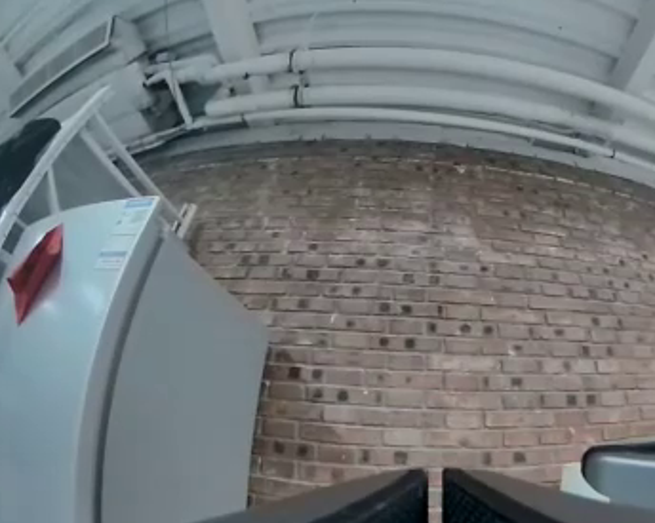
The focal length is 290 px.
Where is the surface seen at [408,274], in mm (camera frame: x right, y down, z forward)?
(278, 42, 980)

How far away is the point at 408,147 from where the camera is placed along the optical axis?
137.0 cm

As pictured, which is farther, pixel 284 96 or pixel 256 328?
pixel 284 96

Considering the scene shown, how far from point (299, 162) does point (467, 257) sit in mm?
920

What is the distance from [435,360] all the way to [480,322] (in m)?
0.207

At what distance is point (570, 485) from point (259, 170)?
5.708 feet

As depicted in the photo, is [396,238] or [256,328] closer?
[256,328]

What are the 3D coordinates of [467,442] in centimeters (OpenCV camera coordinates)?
(37.4, 51.7, 63.7)

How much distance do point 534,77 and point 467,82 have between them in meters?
0.303

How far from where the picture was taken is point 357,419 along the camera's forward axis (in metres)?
0.762

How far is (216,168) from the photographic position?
158.0 cm

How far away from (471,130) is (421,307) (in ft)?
3.271

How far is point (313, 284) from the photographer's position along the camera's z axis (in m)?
1.045

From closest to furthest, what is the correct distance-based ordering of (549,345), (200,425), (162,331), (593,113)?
(162,331) < (200,425) < (549,345) < (593,113)

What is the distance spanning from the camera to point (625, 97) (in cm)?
75.7

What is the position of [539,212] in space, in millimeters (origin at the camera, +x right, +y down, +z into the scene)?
(879, -258, 1012)

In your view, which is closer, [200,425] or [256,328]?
[200,425]

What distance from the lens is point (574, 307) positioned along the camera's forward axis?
757 millimetres

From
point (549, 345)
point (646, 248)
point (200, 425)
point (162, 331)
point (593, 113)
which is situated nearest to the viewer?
point (162, 331)

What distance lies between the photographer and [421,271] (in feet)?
3.201

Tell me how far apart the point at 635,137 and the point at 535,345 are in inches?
48.39

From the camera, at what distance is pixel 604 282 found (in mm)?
771

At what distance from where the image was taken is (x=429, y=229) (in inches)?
42.10
